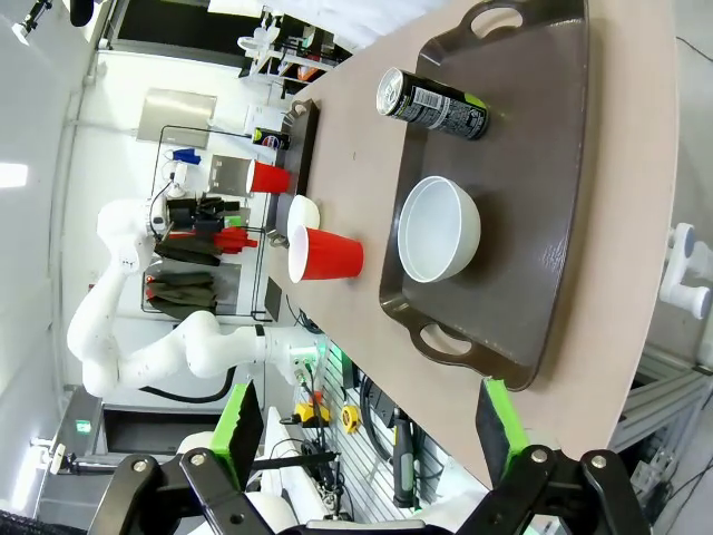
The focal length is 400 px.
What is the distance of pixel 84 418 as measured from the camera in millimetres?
3935

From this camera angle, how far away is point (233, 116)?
4317mm

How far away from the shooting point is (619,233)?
0.899ft

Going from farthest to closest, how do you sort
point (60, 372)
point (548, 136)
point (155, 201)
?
point (60, 372), point (155, 201), point (548, 136)

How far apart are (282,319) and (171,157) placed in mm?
2301

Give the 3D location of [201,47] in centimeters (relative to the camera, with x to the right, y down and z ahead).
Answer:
(-190.3, -270.8, 399.1)

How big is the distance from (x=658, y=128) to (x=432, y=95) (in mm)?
217

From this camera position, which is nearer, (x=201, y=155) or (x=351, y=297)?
(x=351, y=297)

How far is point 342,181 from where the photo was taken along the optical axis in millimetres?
786

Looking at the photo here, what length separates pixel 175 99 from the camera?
4.009 metres

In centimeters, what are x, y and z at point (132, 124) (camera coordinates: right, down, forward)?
(-260.9, -172.6, 385.3)

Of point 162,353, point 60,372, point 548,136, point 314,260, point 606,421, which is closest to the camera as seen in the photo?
point 606,421

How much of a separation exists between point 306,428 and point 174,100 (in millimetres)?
4263

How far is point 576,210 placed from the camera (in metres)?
0.302

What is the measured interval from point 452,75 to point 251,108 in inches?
176.84

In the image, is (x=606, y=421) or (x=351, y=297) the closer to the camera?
(x=606, y=421)

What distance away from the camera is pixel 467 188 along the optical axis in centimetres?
44.5

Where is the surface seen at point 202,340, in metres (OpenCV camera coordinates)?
(-0.444, 0.177, 1.055)

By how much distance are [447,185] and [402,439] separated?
1.634ft

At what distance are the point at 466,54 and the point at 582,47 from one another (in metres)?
0.186

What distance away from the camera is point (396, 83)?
0.367 m

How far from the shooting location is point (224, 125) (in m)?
4.297

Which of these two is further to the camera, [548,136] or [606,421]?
[548,136]
